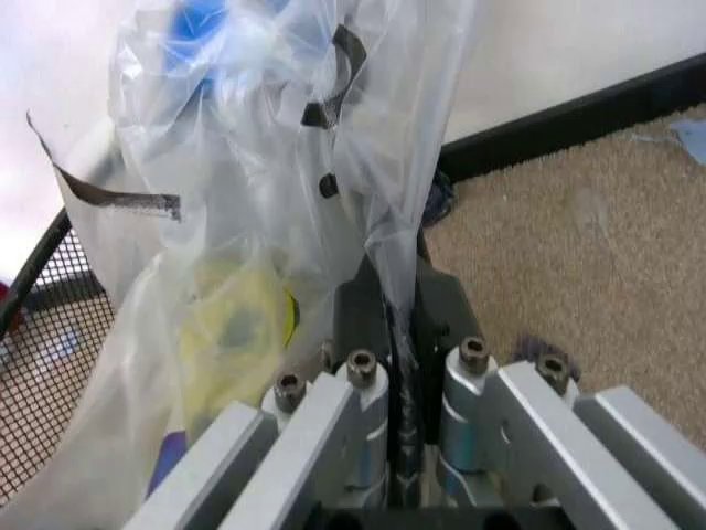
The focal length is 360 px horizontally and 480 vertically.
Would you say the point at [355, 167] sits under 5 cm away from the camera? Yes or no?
no
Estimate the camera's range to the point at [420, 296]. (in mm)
Around 110 mm.
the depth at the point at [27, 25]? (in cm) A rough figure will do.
Approximately 39 cm.
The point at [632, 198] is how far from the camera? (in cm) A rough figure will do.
The camera is 39 cm from the point at [632, 198].
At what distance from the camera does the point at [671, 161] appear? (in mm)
Estimated at 396 mm.
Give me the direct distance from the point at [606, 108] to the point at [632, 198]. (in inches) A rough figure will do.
The distance is about 3 in.
